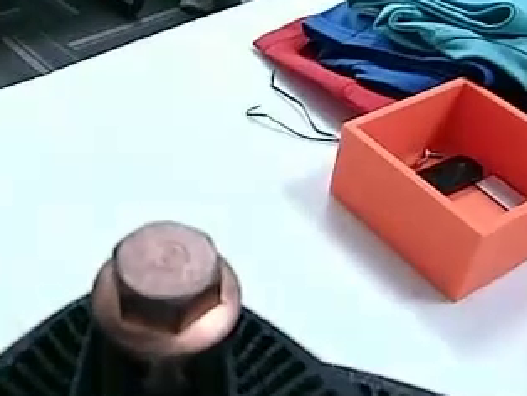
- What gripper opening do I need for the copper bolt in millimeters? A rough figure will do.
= 21
